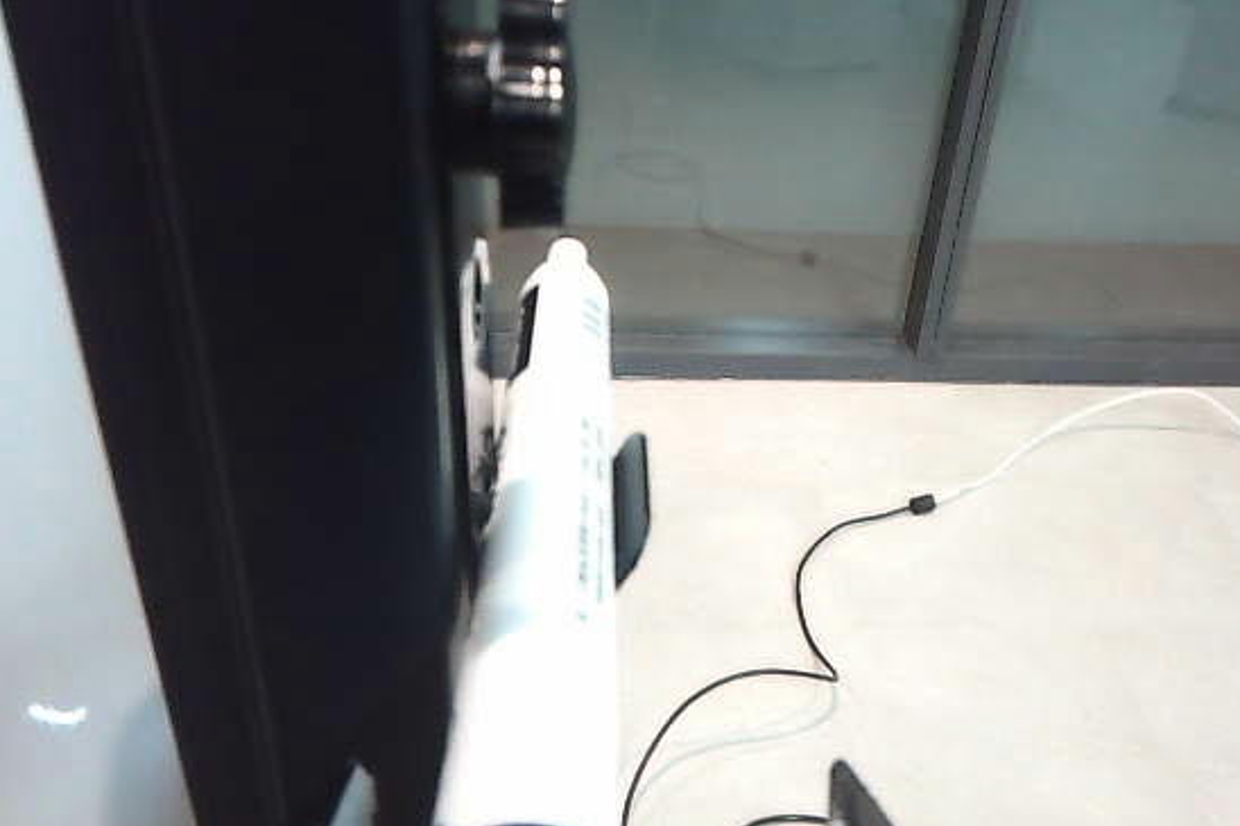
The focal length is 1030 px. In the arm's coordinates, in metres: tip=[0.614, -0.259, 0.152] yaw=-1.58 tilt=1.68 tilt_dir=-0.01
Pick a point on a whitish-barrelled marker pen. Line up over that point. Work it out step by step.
Whitish-barrelled marker pen: at (546, 587)
Where the gripper would land: (604, 777)
Error right in the image ≈ -0.008 m
Error up in the image ≈ 0.018 m
Image right, in the arm's axes = (cos(yaw), sin(yaw)) = (cos(-1.58), sin(-1.58)) = (-0.009, -1.000)
Image up, in the arm's axes = (-sin(yaw), cos(yaw)) = (1.000, -0.009)
Move = error right × image right + error up × image up = -0.008 × (-0.009, -1.000) + 0.018 × (1.000, -0.009) = (0.018, 0.008) m
Target = tip + move = (0.614, -0.259) + (0.018, 0.008) = (0.632, -0.251) m
Length of the move = √(0.018² + 0.008²) = 0.01970 m
Lined up before the move (within 0.02 m)? 0.01970 < 0.02, so yes
